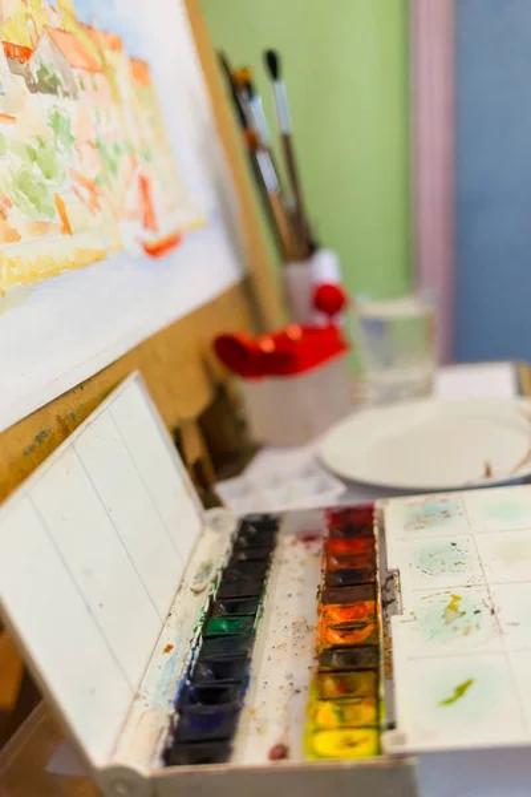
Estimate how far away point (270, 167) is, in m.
0.876
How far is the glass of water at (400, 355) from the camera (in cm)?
87.6
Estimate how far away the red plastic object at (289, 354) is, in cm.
75.9
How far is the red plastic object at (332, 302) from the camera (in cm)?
86.1
